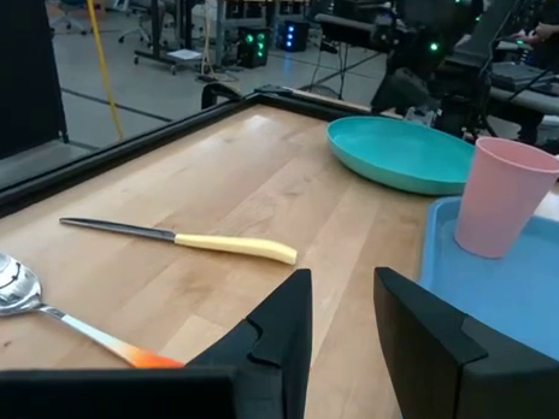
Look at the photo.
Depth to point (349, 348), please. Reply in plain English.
Point (349, 348) sits 27.9 cm from the camera.
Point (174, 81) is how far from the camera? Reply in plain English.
In camera coordinates, point (174, 81) has a depth of 361.8 cm.
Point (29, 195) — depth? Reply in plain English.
The depth of point (29, 195) is 39.0 cm.
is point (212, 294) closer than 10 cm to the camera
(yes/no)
No.
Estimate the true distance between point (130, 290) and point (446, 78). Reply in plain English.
distance from point (130, 290) to point (446, 78) is roughly 58.6 cm
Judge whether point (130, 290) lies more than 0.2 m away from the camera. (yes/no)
Yes.
